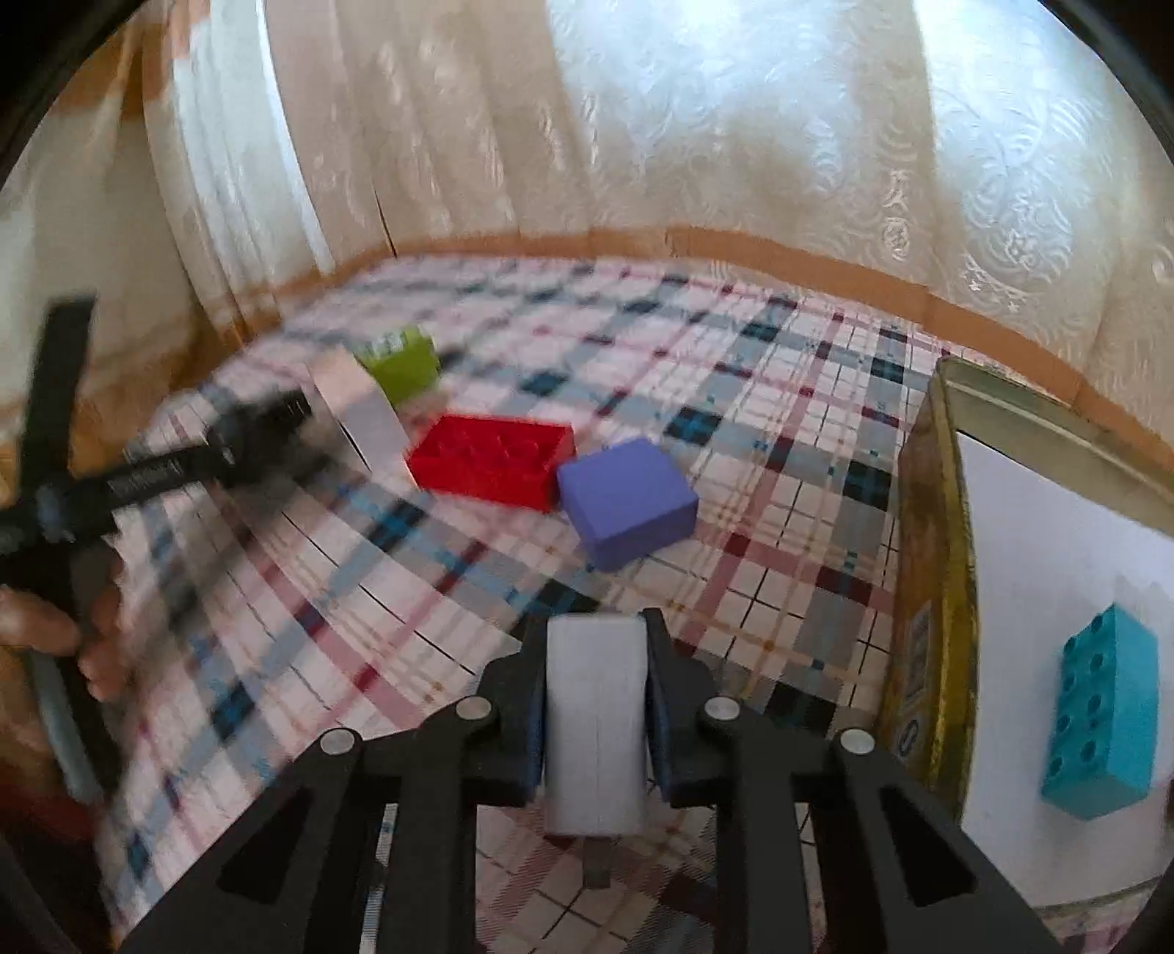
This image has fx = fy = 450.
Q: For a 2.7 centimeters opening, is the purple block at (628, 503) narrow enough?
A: No.
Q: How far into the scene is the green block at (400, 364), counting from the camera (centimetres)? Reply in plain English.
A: Roughly 23.2 centimeters from the viewpoint.
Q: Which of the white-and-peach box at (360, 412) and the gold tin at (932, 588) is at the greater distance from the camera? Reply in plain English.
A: The white-and-peach box.
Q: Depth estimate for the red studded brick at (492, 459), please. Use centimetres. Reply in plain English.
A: 17.3 centimeters or so.
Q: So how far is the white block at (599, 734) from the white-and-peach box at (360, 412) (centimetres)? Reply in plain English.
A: Estimated: 17.0 centimeters.
